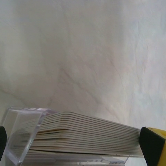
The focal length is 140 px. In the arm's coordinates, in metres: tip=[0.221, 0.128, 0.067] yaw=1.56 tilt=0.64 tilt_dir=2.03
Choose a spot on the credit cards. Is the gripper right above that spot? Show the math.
Credit cards: pixel (84, 133)
Spot straight below the gripper: (72, 134)
Offset right in the image ~ -0.002 m
Offset up in the image ~ 0.009 m
Image right, in the arm's axes = (cos(yaw), sin(yaw)) = (cos(1.56), sin(1.56)) = (0.011, 1.000)
Image up, in the arm's axes = (-sin(yaw), cos(yaw)) = (-1.000, 0.011)
Move = offset right * image right + offset up * image up = -0.002 * (0.011, 1.000) + 0.009 * (-1.000, 0.011) = (-0.009, -0.002) m
New position = tip + move = (0.221, 0.128) + (-0.009, -0.002) = (0.212, 0.126) m
Length of the move = sqrt((-0.009)**2 + (-0.002)**2) = 0.009 m
Lined up (within 0.02 m)? 0.009 < 0.02, so yes
